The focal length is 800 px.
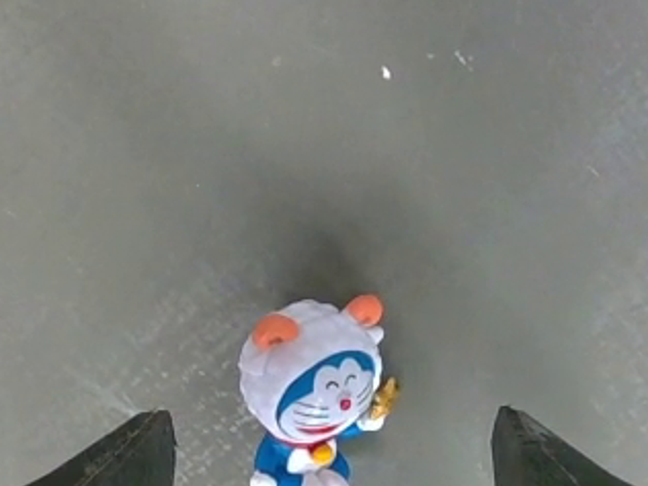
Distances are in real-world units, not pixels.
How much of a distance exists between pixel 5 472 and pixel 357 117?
13.1 centimetres

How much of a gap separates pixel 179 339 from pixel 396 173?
0.066 metres

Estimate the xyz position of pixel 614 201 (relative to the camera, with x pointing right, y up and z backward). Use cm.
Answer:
(6.2, 0.9, -17.2)

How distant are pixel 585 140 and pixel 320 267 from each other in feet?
0.209

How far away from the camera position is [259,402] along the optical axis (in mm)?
162

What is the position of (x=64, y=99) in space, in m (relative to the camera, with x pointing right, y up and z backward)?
(-0.060, 0.033, -0.190)

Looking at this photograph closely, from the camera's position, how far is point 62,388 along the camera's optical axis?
7.93 inches

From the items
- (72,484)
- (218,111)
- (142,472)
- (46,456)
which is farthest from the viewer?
(46,456)

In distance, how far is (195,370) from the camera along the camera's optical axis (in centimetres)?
19.5

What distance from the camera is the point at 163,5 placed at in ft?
0.599

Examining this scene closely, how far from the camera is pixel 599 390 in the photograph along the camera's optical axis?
0.586ft

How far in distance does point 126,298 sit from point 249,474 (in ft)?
0.175

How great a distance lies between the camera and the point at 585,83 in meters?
0.170

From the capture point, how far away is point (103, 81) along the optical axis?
187 millimetres

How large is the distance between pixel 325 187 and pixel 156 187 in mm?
40

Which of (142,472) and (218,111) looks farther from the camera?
(218,111)

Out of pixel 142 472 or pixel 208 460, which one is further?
pixel 208 460

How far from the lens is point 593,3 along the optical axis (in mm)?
167

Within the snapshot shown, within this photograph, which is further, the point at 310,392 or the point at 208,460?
the point at 208,460

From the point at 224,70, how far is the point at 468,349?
83 mm

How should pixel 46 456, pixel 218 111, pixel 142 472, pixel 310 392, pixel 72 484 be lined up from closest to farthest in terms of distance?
1. pixel 72 484
2. pixel 142 472
3. pixel 310 392
4. pixel 218 111
5. pixel 46 456

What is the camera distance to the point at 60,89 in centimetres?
19.0

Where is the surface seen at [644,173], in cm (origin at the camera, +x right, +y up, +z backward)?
(6.7, 1.4, -17.0)
